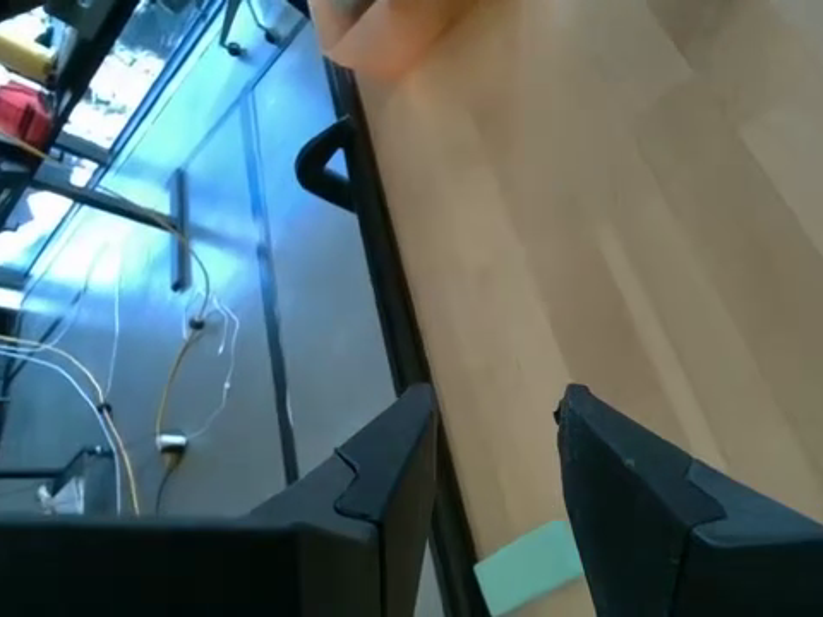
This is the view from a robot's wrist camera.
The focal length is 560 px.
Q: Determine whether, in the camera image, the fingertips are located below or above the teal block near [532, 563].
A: Above.
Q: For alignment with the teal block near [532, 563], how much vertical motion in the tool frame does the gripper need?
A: Down 0.178 m.
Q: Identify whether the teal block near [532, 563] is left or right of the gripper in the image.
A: Right.
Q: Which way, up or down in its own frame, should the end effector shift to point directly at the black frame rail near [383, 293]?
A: Down.
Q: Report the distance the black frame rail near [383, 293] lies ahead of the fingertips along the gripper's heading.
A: 0.316 m.
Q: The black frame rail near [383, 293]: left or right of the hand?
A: Left.
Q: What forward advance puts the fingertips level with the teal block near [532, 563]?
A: 0.145 m.
